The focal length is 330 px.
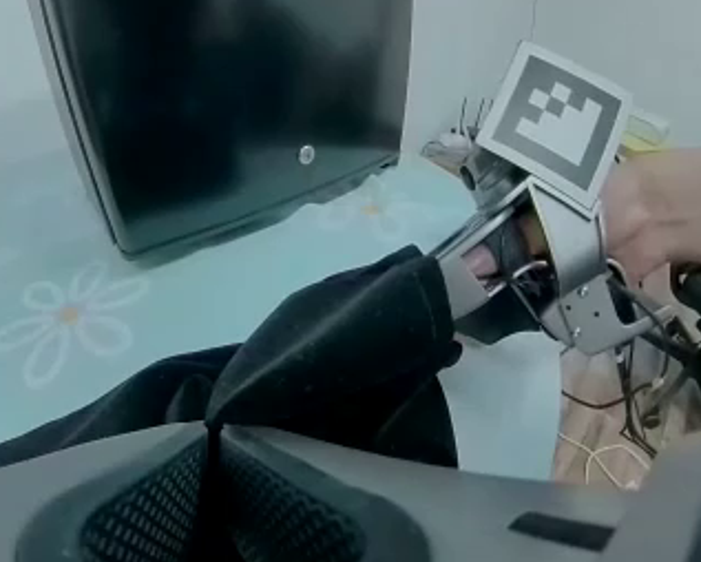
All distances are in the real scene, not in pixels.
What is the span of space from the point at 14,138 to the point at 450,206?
86.3 cm

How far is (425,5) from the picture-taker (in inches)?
51.73

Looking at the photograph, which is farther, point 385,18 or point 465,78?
point 465,78

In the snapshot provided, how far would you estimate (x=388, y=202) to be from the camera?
0.428m

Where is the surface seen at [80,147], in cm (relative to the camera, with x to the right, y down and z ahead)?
(-21.5, -11.4, 19.9)

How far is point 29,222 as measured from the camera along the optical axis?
31.2 cm

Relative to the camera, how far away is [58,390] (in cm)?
17.7

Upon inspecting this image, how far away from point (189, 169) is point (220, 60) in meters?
0.097

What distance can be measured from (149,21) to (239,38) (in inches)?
3.07

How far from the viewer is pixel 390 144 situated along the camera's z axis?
46.2 cm

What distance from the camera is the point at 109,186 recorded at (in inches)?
8.31

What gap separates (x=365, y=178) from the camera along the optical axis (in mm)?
461

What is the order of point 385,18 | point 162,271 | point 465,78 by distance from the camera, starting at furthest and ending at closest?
point 465,78 > point 385,18 > point 162,271

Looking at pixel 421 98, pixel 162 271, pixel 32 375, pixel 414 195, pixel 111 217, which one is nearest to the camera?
pixel 32 375

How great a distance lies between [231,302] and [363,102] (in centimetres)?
27.6

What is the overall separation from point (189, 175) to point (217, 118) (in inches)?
2.25

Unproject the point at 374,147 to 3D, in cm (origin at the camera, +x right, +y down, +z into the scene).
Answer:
(3.9, -17.4, 43.5)

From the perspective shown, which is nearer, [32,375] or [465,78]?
[32,375]

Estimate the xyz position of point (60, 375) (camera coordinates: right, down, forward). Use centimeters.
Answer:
(-21.3, 8.1, 18.6)

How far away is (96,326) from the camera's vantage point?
0.743 feet

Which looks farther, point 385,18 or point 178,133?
point 385,18

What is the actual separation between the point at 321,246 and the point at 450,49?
1812mm

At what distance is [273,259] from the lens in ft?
1.076
